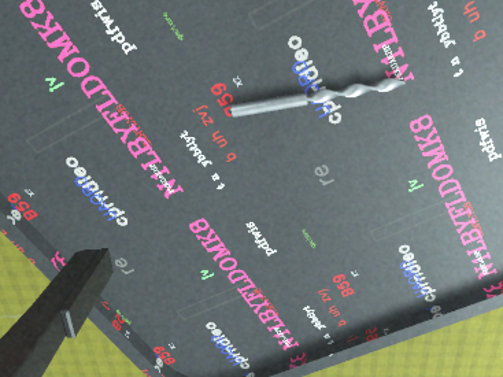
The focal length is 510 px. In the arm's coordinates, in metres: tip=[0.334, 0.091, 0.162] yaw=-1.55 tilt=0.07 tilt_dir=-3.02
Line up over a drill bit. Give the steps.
Drill bit: pixel (313, 98)
Spot straight below the gripper: (336, 107)
Gap right in the picture ~ -0.009 m
Gap up in the picture ~ 0.005 m
Picture right, in the arm's axes = (cos(yaw), sin(yaw)) = (cos(-1.55), sin(-1.55)) = (0.021, -1.000)
Picture up, in the arm's axes = (-sin(yaw), cos(yaw)) = (1.000, 0.021)
Move = gap right * picture right + gap up * picture up = -0.009 * (0.021, -1.000) + 0.005 * (1.000, 0.021) = (0.005, 0.009) m
New position = tip + move = (0.334, 0.091) + (0.005, 0.009) = (0.339, 0.100) m
Length of the move = sqrt(0.005**2 + 0.009**2) = 0.010 m
Already lined up (within 0.02 m)? 0.010 < 0.02, so yes
